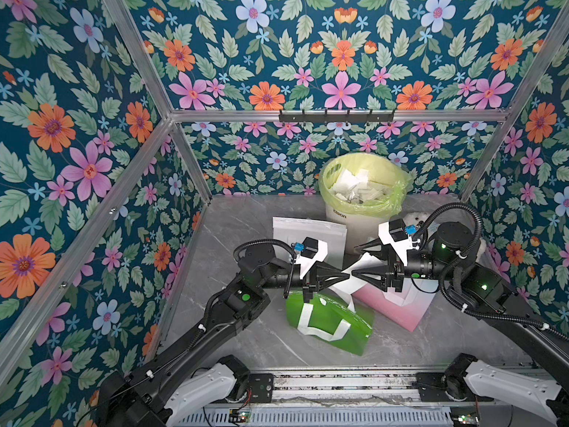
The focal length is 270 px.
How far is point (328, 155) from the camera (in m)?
1.104
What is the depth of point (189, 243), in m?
1.129
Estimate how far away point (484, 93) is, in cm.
90.7
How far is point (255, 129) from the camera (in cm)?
100.3
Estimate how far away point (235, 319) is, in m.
0.505
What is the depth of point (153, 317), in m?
0.902
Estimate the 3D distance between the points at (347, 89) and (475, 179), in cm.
69.6
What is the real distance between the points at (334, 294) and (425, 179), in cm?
73.1
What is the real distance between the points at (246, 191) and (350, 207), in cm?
62.9
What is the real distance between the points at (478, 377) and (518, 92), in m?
0.882
